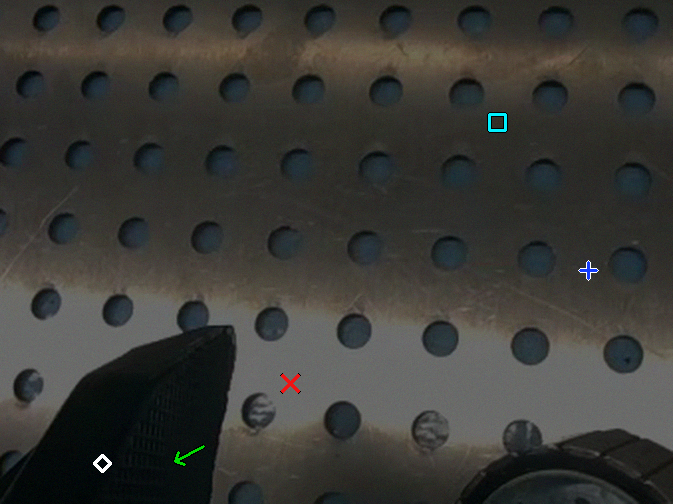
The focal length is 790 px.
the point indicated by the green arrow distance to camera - 3.3 in.
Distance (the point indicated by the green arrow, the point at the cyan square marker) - 4.8 in.
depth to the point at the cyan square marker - 7.0 in.
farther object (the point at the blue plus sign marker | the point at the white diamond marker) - The point at the blue plus sign marker.
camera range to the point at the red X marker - 6.8 in.
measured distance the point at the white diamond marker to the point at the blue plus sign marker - 4.7 in.
